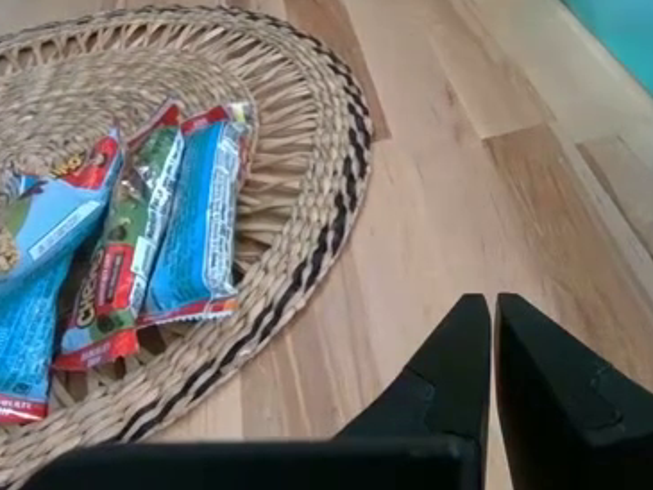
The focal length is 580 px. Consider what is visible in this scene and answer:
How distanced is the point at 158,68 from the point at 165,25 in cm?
6.1

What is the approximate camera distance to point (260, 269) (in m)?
0.271

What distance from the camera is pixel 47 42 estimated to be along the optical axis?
18.24 inches

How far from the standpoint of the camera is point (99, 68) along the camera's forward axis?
16.63 inches

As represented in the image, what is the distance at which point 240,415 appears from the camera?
0.232m

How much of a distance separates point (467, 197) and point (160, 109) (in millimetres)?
182

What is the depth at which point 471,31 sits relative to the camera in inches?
15.00

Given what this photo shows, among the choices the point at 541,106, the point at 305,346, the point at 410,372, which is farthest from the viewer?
the point at 541,106

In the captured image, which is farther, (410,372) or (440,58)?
(440,58)

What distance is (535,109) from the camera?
1.032 ft

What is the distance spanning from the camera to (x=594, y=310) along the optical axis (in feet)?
0.740

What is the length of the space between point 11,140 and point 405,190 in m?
0.243

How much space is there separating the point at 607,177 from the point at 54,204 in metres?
0.252

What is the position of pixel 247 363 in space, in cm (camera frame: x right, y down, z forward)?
(-3.0, 4.7, 24.6)

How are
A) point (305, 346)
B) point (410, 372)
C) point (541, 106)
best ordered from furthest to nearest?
point (541, 106), point (305, 346), point (410, 372)

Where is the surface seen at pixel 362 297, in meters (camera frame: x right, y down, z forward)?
(0.016, 0.022, 0.255)

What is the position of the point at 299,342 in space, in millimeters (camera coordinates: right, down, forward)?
(-10, 39, 247)

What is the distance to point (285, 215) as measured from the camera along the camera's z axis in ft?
0.951

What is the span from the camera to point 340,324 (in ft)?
0.817

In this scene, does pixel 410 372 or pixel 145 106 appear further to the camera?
pixel 145 106

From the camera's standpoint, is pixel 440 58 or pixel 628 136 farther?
pixel 440 58

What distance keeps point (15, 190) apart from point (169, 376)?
166 mm

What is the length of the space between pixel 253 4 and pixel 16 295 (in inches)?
11.49
